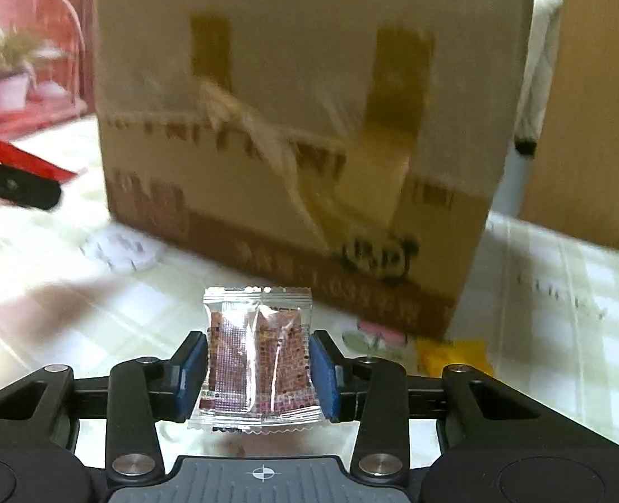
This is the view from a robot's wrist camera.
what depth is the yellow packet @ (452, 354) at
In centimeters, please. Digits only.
23.6
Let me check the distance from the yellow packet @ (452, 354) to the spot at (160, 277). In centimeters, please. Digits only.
20.3
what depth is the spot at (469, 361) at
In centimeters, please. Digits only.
23.0
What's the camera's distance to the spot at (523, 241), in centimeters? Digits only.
39.6
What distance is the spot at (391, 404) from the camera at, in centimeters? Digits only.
7.8
